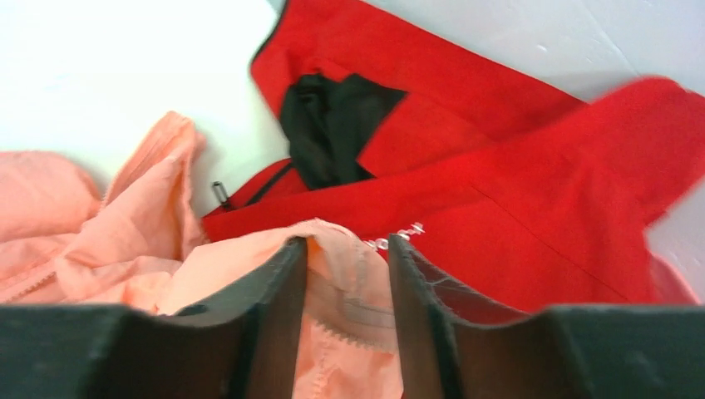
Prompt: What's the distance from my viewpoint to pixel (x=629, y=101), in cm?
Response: approx. 25.0 cm

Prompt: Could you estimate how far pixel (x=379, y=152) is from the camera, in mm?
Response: approx. 307 mm

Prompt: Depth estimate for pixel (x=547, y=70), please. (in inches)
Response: approx. 11.9 in

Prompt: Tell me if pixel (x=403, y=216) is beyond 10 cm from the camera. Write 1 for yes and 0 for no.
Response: 1

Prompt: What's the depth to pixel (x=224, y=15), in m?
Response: approx. 0.416 m

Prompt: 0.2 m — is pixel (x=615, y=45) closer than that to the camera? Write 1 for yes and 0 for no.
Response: 0

